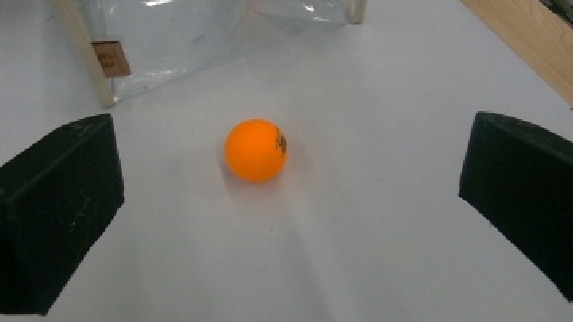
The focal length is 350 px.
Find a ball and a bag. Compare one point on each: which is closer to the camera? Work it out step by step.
Ball: at (256, 149), depth ≈ 20.8 cm
Bag: at (200, 5), depth ≈ 32.2 cm
Compare the depths: 20.8 < 32.2
Closer: ball
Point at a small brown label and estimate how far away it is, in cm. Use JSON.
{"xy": [108, 59], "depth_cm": 23.1}
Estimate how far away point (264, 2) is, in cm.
32.4
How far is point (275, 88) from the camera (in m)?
0.272
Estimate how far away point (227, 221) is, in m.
0.218
